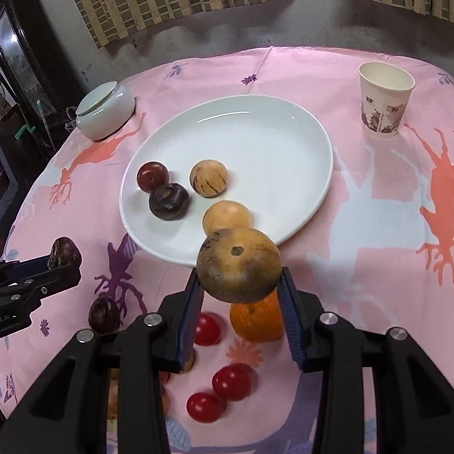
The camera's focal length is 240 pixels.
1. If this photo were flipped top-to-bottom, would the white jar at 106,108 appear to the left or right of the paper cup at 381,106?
left
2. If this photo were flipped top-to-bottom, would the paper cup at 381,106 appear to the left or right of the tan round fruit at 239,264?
right
